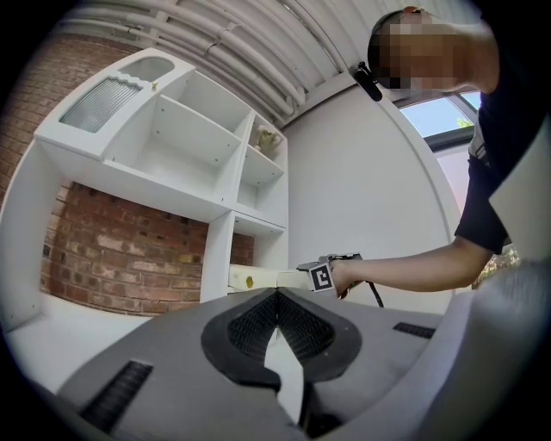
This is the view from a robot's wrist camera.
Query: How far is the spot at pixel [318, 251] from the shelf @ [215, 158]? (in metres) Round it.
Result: 0.84 m
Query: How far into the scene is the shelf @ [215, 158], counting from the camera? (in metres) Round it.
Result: 0.62 m
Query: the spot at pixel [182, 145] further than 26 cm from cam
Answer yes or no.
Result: Yes
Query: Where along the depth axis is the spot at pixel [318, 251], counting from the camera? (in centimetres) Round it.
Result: 84 cm
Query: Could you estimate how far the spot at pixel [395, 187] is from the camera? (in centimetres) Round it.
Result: 60 cm
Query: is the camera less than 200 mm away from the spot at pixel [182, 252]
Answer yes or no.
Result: No
